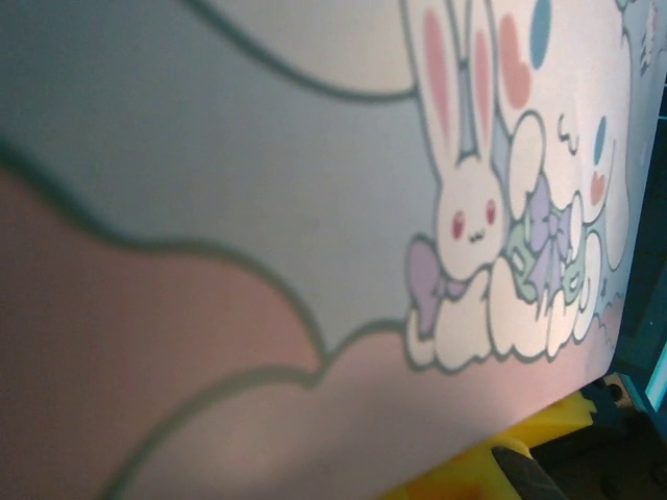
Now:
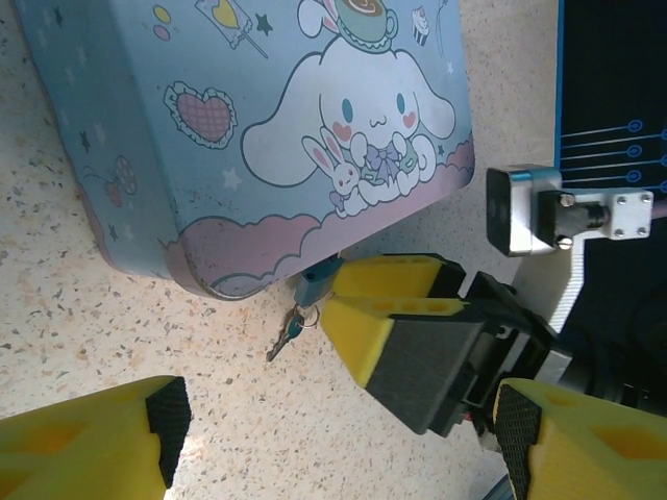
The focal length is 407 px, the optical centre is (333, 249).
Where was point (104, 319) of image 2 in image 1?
out of view
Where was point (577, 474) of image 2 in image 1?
on the gripper
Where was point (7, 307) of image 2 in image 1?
out of view
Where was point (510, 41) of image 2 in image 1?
out of view
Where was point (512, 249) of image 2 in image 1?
moved
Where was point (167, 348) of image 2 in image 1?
out of view
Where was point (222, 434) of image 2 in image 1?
out of view
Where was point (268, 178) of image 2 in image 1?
moved
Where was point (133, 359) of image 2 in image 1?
out of view
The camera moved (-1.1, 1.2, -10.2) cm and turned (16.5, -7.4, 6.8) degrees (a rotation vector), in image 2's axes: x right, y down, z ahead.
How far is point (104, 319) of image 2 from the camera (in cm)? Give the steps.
In image 1: out of view, so can't triangulate
Depth by eye ~ 15.4 cm
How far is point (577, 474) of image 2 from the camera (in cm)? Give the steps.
In image 1: it moves with the camera, so can't triangulate
Depth by eye ~ 6.3 cm
